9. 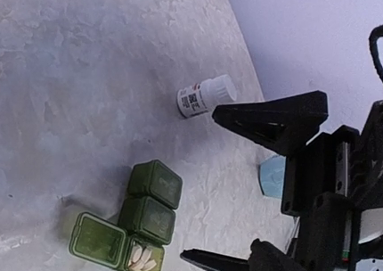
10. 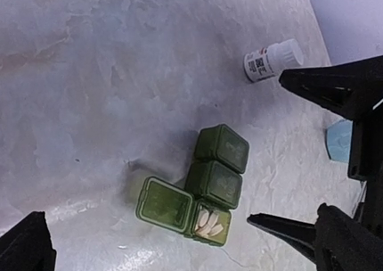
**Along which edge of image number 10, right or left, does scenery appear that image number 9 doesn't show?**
left

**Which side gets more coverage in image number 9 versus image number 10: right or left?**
right

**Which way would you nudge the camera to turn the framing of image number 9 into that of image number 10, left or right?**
left

